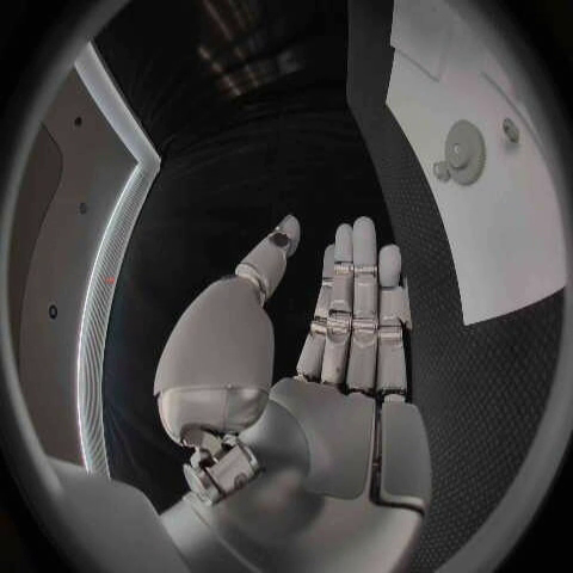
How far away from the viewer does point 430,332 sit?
204 millimeters
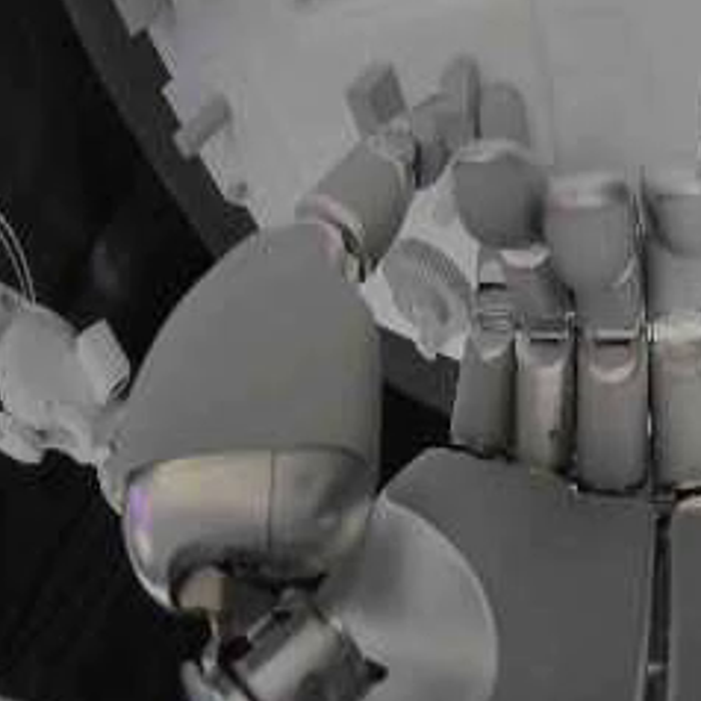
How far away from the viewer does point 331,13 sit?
140 millimeters
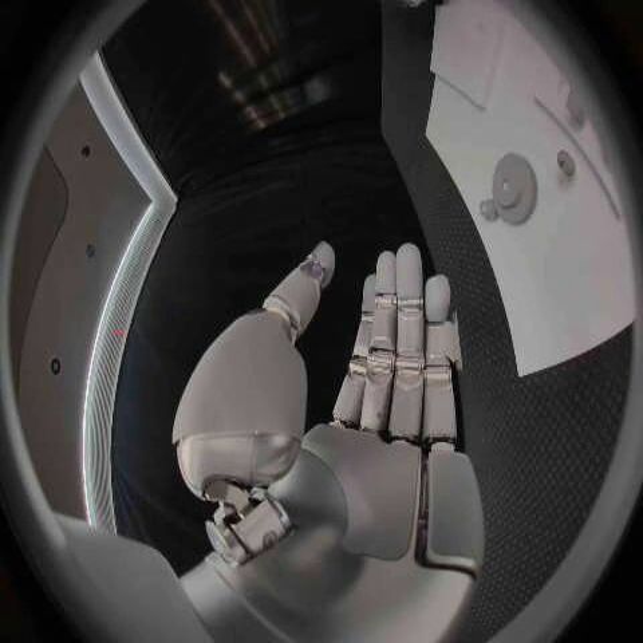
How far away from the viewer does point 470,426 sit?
229 millimeters
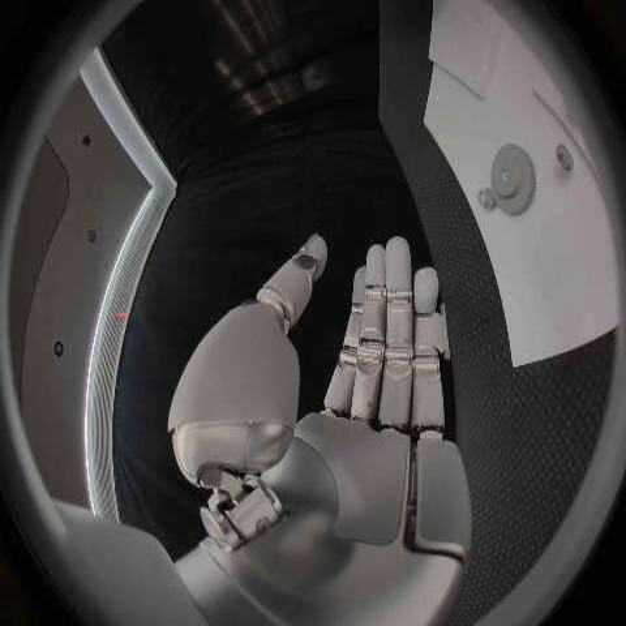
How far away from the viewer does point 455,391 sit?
255 millimeters
